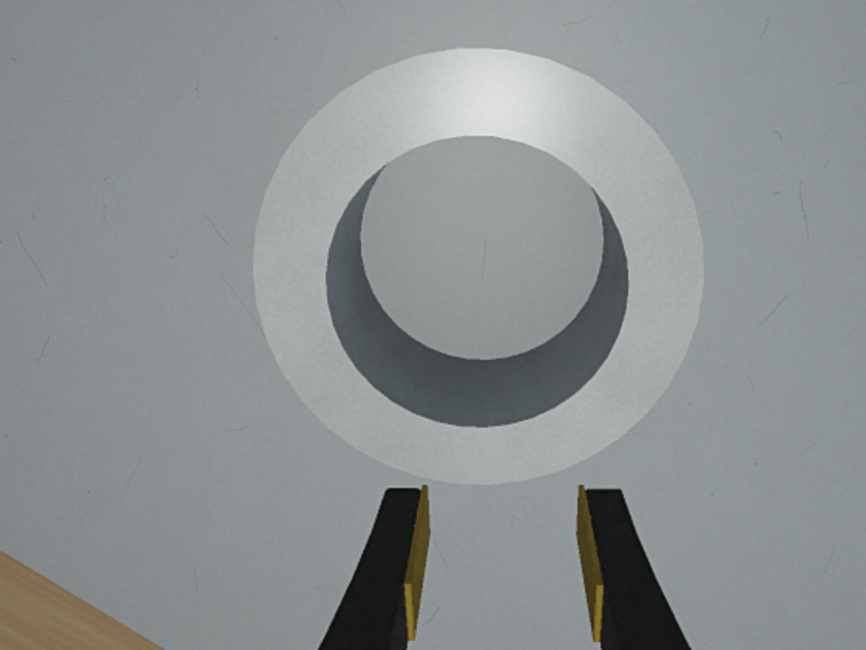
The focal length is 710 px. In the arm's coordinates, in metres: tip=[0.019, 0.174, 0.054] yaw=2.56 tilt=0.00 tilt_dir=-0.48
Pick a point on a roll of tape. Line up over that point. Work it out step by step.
Roll of tape: pixel (433, 388)
Where the gripper would land: (502, 311)
Offset right in the picture ≈ -0.020 m
Offset up in the picture ≈ -0.015 m
Picture right, in the arm's axes = (cos(yaw), sin(yaw)) = (cos(2.56), sin(2.56)) = (-0.836, 0.549)
Picture up, in the arm's axes = (-sin(yaw), cos(yaw)) = (-0.549, -0.836)
Move = offset right × picture right + offset up × picture up = -0.020 × (-0.836, 0.549) + (-0.015) × (-0.549, -0.836) = (0.025, 0.002) m
Goal = tip + move = (0.019, 0.174) + (0.025, 0.002) = (0.044, 0.176) m
Distance to move = √(0.025² + 0.002²) = 0.025 m
Lined up before the move (within 0.02 m)? 0.025 ≥ 0.02, so no
